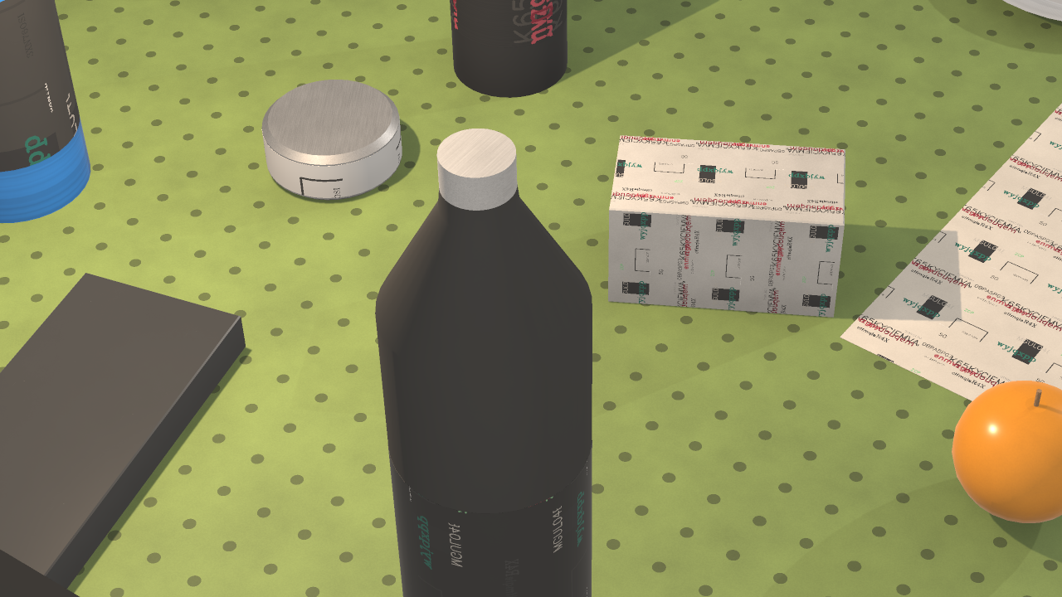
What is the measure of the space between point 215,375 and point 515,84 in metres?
0.31

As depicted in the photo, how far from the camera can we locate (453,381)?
0.77 meters

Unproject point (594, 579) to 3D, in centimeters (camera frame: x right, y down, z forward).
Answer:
(3.2, 14.1, 98.7)

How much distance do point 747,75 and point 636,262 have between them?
0.24m

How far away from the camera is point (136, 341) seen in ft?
3.56

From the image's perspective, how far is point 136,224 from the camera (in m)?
1.20

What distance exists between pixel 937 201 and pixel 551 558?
456 millimetres

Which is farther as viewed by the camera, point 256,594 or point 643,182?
point 643,182

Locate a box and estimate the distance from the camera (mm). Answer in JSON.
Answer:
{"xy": [726, 225], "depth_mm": 1086}

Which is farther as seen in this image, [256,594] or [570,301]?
[256,594]

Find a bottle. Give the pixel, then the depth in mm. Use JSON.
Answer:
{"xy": [488, 390], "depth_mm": 767}

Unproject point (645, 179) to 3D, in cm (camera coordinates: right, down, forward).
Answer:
(6.4, -6.7, 110.7)

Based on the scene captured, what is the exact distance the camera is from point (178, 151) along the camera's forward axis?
124.7 cm

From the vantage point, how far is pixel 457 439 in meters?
0.79

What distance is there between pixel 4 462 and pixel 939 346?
513 millimetres

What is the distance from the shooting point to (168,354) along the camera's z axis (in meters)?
1.08

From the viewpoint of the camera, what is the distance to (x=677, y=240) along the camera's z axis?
1098 mm

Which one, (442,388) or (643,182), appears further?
(643,182)

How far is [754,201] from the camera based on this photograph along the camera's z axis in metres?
1.09
